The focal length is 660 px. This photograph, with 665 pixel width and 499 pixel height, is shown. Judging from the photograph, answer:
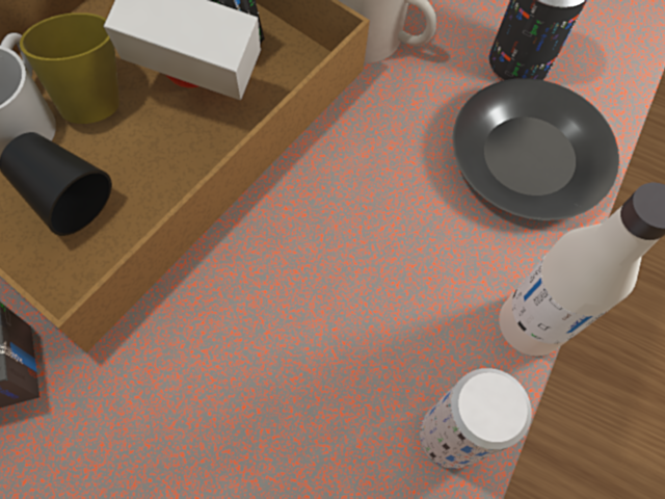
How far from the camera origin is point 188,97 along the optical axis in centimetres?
68.5

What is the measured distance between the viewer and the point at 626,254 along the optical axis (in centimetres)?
42.4

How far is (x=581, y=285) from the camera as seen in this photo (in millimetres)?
460

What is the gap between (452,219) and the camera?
644mm

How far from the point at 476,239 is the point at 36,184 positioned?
1.318 feet

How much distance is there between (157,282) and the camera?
0.605m

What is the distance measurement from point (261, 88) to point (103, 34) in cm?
16.3

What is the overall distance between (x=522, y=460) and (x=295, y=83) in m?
0.792

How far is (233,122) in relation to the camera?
2.214 feet

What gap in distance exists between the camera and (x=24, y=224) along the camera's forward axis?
619 millimetres

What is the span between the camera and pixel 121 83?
0.688 meters

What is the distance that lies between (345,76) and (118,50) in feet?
0.732

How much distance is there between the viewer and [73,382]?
0.565 meters

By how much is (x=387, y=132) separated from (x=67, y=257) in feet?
1.102

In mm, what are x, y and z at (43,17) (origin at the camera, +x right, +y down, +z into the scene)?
(-308, -247, 696)

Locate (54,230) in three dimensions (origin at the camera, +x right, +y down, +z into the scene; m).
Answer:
(-0.247, -0.017, 0.582)

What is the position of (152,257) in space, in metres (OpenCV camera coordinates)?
(-0.155, 0.007, 0.567)

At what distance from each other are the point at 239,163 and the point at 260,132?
34 mm

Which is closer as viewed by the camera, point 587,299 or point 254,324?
point 587,299
